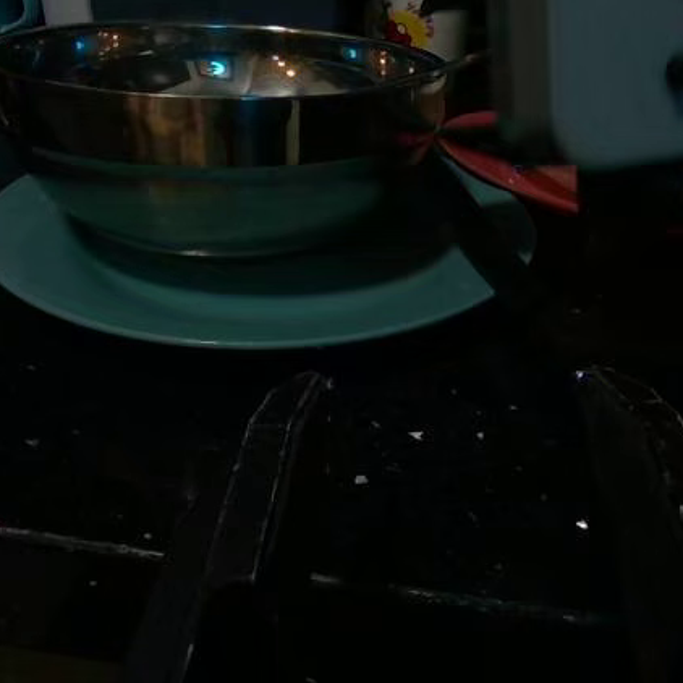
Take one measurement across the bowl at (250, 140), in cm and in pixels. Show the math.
True span ~ 13.9 cm
Endpoints: (6, 134), (427, 146)
Apparent span = sqrt((427 - 6)**2 + (146 - 134)**2) = 421 px
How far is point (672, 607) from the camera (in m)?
0.07
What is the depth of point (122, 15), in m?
0.43
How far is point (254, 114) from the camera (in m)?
0.19
